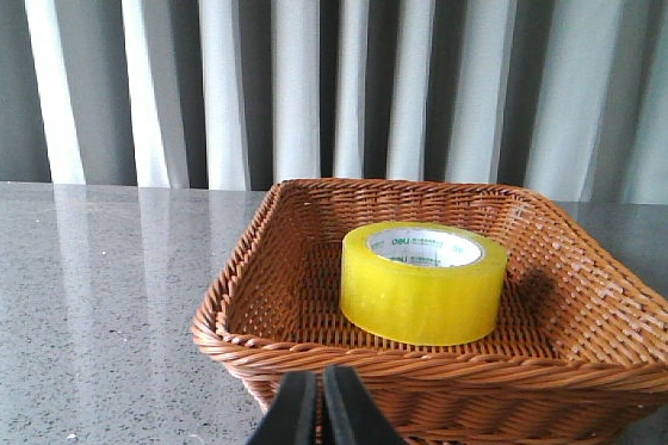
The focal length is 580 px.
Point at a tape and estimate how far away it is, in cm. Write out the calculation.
Location: (420, 285)
Edge pixels: (341, 277), (502, 289)
Apparent span = √((502 - 341)² + (289 - 277)²) = 161 px
Physical span ≈ 10.6 cm
Distance from the camera = focal length × physical span / apparent span = 580 × 10.6 / 161 = 38.2 cm
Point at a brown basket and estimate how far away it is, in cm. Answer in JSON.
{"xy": [587, 351], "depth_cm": 34.6}
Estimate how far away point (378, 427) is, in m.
0.087
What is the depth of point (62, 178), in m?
0.778
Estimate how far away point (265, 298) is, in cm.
37.1
